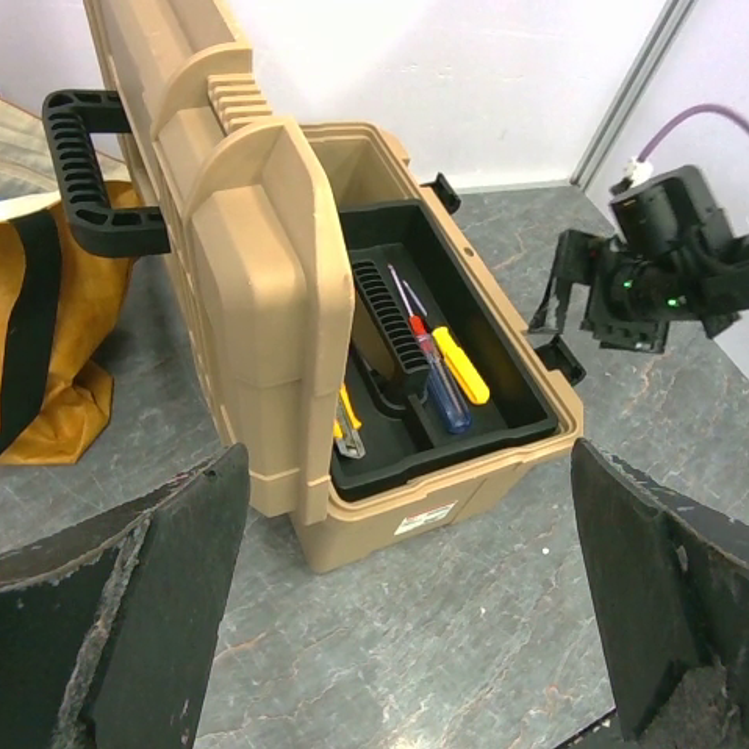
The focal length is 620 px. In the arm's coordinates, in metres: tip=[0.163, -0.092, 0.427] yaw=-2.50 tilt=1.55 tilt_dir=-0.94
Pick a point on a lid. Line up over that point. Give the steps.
Lid: at (236, 180)
Where the gripper would land: (274, 737)
Gap right in the picture: about -0.063 m
Gap up in the picture: about 0.127 m
Picture right, in the arm's axes = (cos(yaw), sin(yaw)) = (cos(-2.50), sin(-2.50)) = (-0.801, -0.598)
Picture up, in the arm's axes = (-sin(yaw), cos(yaw)) = (0.598, -0.801)
Move = gap right * picture right + gap up * picture up = -0.063 * (-0.801, -0.598) + 0.127 * (0.598, -0.801) = (0.126, -0.064) m
Target = tip + move = (0.163, -0.092) + (0.126, -0.064) = (0.289, -0.156) m
Length of the move = sqrt(0.126^2 + (-0.064)^2) = 0.141 m
Lined up to begin with (within 0.02 m)? 0.141 >= 0.02, so no
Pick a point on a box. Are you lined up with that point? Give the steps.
Box: at (263, 194)
Where the gripper would land: (274, 737)
Gap right in the picture: about -0.052 m
Gap up in the picture: about 0.124 m
Picture right, in the arm's axes = (cos(yaw), sin(yaw)) = (cos(-2.50), sin(-2.50)) = (-0.801, -0.598)
Picture up, in the arm's axes = (-sin(yaw), cos(yaw)) = (0.598, -0.801)
Move = gap right * picture right + gap up * picture up = -0.052 * (-0.801, -0.598) + 0.124 * (0.598, -0.801) = (0.116, -0.068) m
Target = tip + move = (0.163, -0.092) + (0.116, -0.068) = (0.279, -0.160) m
Length of the move = sqrt(0.116^2 + (-0.068)^2) = 0.134 m
Lined up (within 0.02 m)? 0.134 >= 0.02, so no
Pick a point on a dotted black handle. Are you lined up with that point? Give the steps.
Dotted black handle: at (111, 233)
Where the gripper would land: (274, 737)
Gap right in the picture: about -0.138 m
Gap up in the picture: about 0.192 m
Picture right, in the arm's axes = (cos(yaw), sin(yaw)) = (cos(-2.50), sin(-2.50)) = (-0.801, -0.598)
Picture up, in the arm's axes = (-sin(yaw), cos(yaw)) = (0.598, -0.801)
Move = gap right * picture right + gap up * picture up = -0.138 * (-0.801, -0.598) + 0.192 * (0.598, -0.801) = (0.225, -0.071) m
Target = tip + move = (0.163, -0.092) + (0.225, -0.071) = (0.388, -0.163) m
Length of the move = sqrt(0.225^2 + (-0.071)^2) = 0.236 m
Lined up (within 0.02 m)? 0.236 >= 0.02, so no
